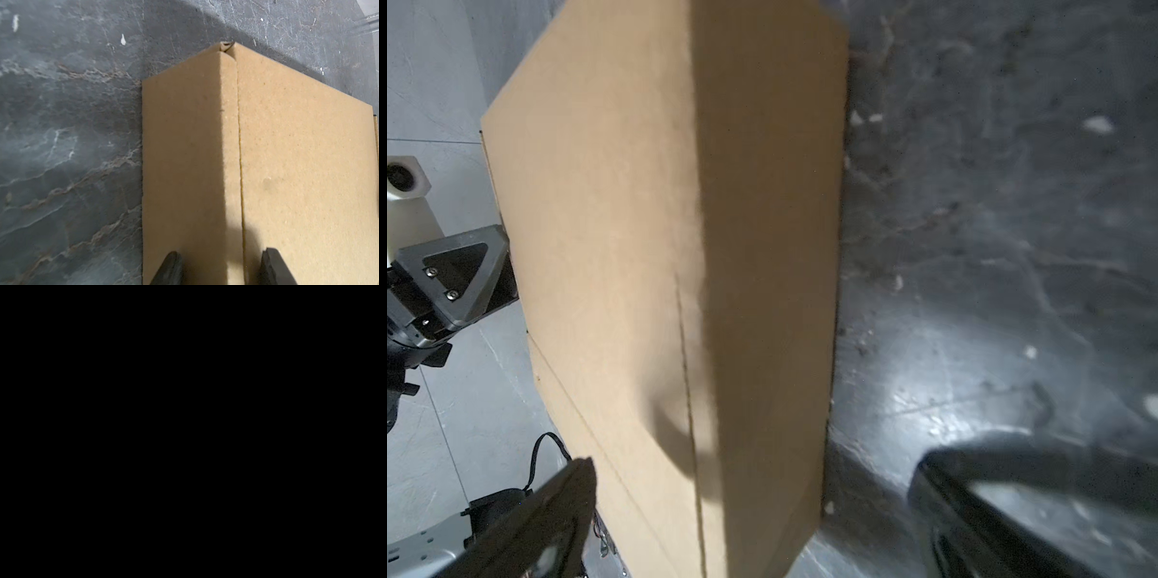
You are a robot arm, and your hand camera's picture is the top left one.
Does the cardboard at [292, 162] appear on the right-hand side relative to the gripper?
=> Yep
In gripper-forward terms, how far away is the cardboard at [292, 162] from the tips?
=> Roughly 4.1 cm.
